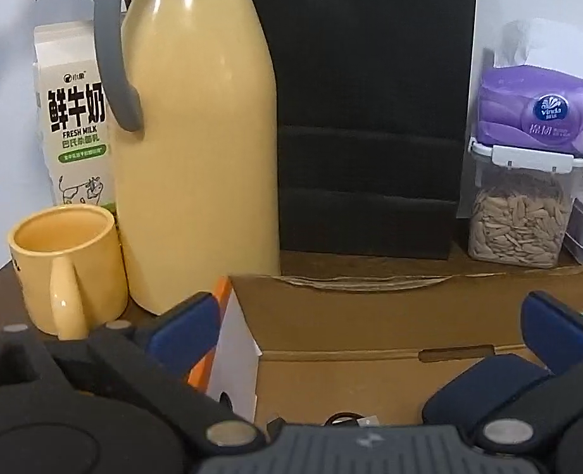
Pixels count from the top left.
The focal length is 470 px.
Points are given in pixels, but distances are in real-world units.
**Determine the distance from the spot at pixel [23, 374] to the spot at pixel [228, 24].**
28.4 cm

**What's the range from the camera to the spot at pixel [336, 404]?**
29.4 cm

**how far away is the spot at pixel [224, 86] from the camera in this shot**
31.4 cm

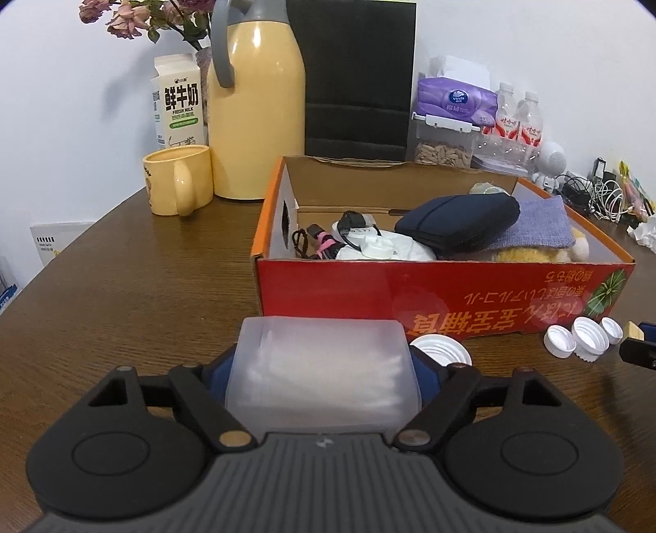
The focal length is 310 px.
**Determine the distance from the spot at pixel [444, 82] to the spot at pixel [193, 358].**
51.6 cm

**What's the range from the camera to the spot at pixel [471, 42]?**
43.6 cm

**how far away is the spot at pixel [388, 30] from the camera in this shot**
36.7 cm

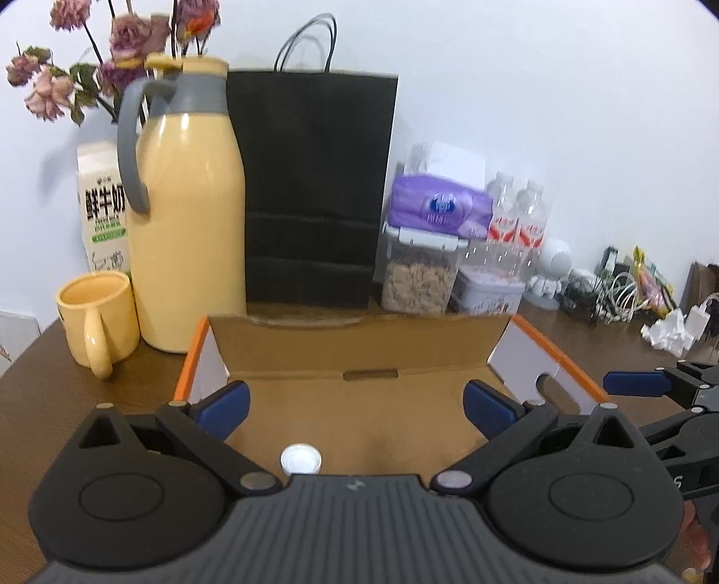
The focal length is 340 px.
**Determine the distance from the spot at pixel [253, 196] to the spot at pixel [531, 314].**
49.1 cm

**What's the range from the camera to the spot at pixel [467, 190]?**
40.5 cm

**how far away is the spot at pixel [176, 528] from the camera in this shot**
4.1 cm

